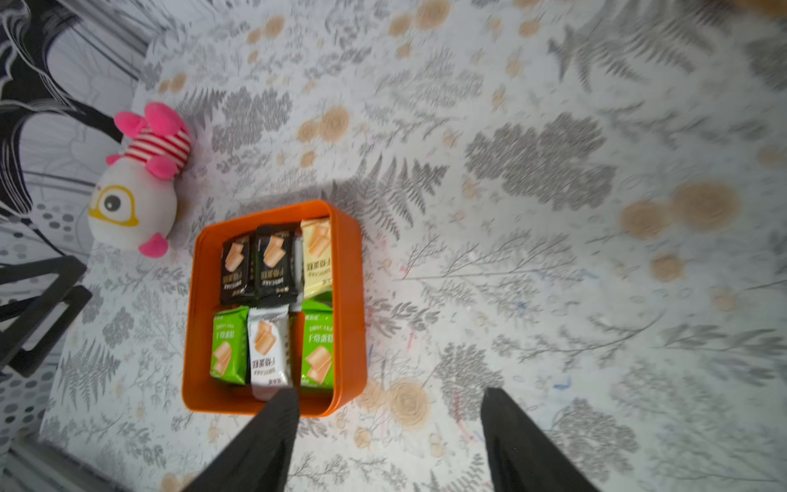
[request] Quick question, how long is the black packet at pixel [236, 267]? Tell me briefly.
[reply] 0.075 m end to end.
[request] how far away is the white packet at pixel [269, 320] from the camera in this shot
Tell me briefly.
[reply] Somewhere near 0.292 m.
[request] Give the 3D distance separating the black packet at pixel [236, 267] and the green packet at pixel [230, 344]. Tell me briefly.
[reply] Around 0.080 m, point to point.
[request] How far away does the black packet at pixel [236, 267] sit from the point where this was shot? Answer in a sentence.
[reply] The camera is 0.323 m from the black packet at pixel [236, 267].
